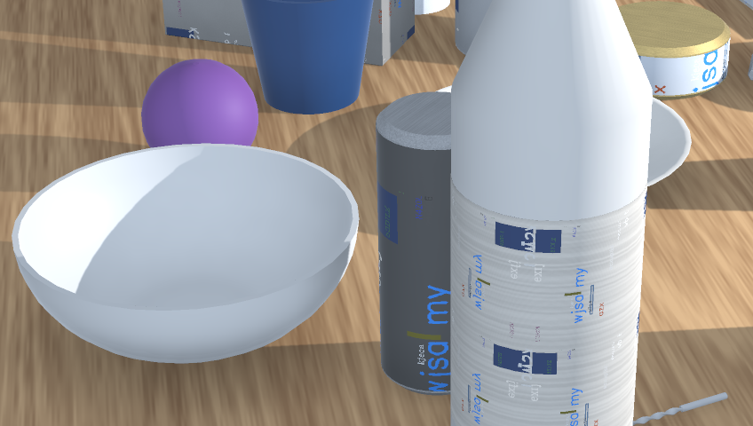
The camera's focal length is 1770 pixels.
Measured from the camera, the ball at [199, 106] is 98 centimetres away.
Comparing the bowl at [186, 248] with the can at [678, 47], the nearer to the camera is the bowl.
Measured from the camera, point [75, 168] is 103 centimetres away.
Between point [423, 327] and point [200, 170], the one that comes first in depth is point [423, 327].
Of point [433, 69] and point [405, 359], the one nearer the lens is point [405, 359].
